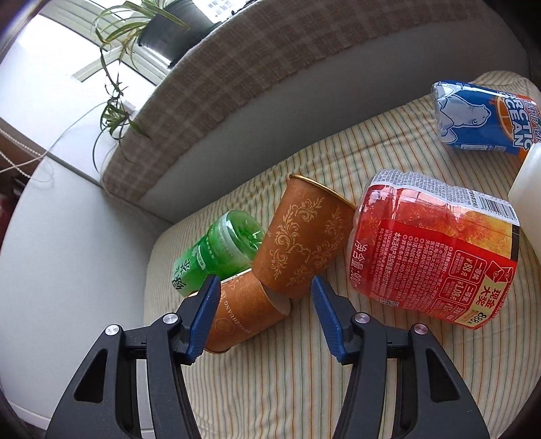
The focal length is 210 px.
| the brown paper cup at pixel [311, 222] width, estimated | 2.2 inches |
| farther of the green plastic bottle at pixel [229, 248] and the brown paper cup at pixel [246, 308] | the green plastic bottle |
